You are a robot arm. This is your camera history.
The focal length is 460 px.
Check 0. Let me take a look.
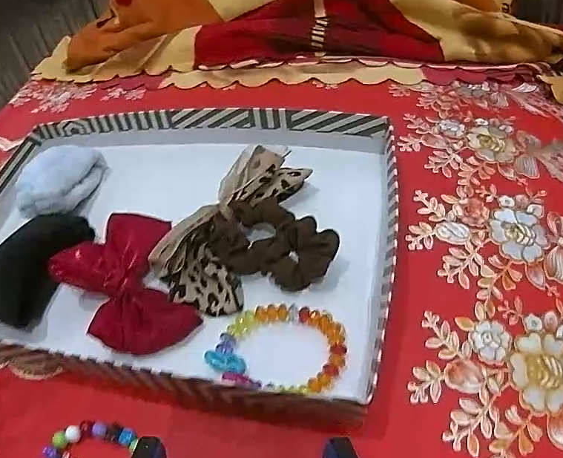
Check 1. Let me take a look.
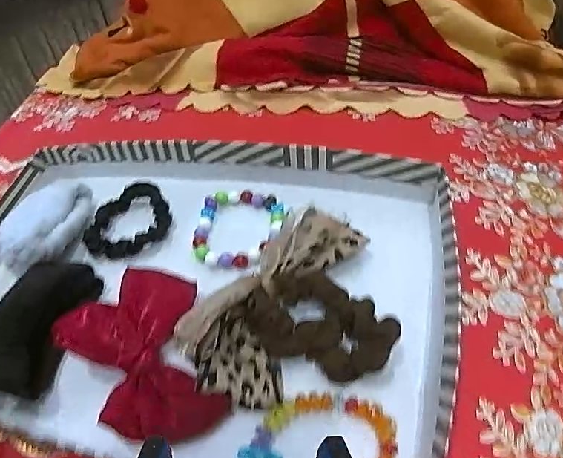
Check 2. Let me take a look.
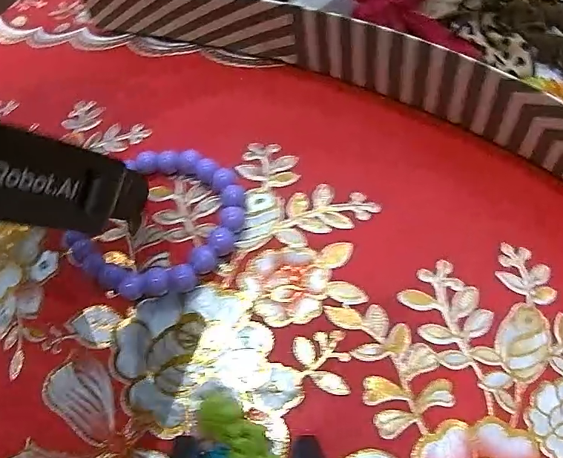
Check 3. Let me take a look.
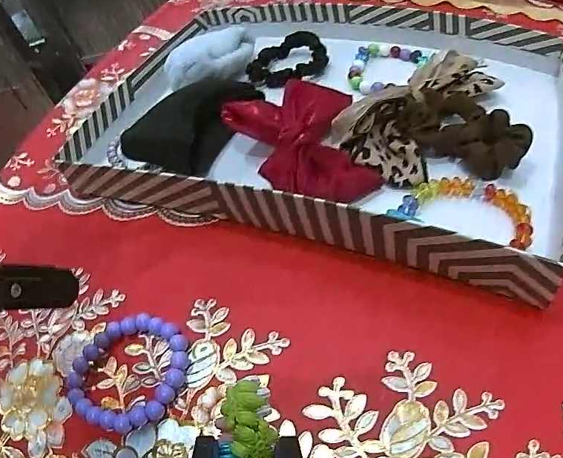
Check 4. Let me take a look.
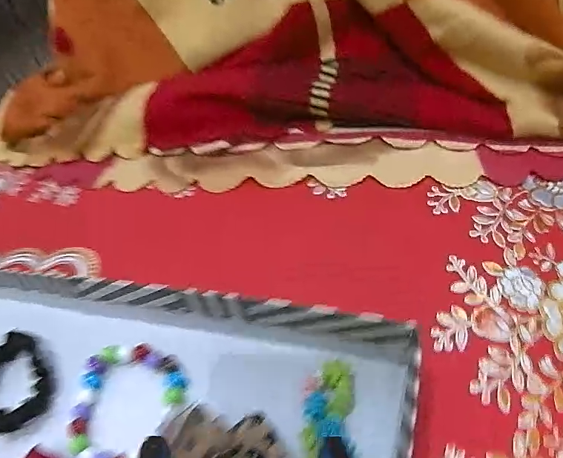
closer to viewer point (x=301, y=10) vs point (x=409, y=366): Point (x=409, y=366)
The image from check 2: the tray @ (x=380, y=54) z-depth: 0.176 m
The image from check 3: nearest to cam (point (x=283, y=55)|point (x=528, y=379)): Point (x=528, y=379)
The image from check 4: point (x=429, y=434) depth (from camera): 0.183 m
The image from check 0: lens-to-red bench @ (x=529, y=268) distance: 0.283 m
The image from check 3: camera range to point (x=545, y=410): 0.164 m
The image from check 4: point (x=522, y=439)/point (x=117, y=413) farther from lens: Point (x=117, y=413)
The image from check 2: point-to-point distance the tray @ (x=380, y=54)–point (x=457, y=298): 0.101 m
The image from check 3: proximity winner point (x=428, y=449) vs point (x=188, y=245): Point (x=428, y=449)
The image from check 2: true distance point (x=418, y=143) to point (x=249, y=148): 0.068 m
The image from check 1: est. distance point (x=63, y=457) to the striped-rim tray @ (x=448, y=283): 0.239 m
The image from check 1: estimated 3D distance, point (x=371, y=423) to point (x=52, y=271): 0.214 m
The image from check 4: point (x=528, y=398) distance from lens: 0.185 m
